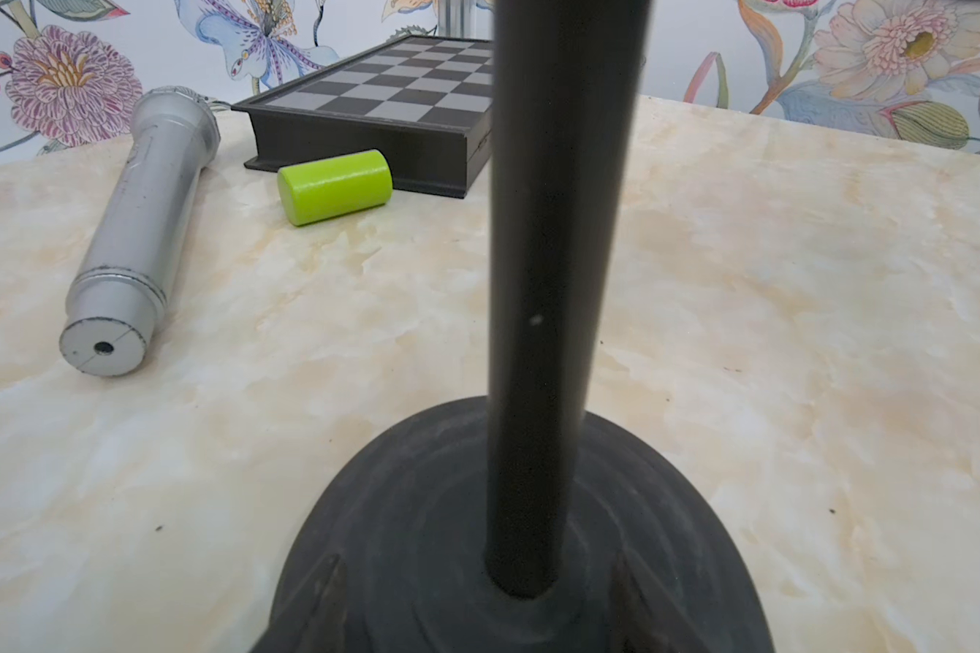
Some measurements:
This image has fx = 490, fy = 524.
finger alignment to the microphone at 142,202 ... 15.4 centimetres to the left; 2.5 centimetres up
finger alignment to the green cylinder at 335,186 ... 7.9 centimetres to the left; 2.0 centimetres up
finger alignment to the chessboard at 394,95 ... 6.2 centimetres to the left; 5.3 centimetres up
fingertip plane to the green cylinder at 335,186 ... 20.5 centimetres
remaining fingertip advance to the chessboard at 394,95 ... 31.8 centimetres
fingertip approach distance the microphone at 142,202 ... 15.7 centimetres
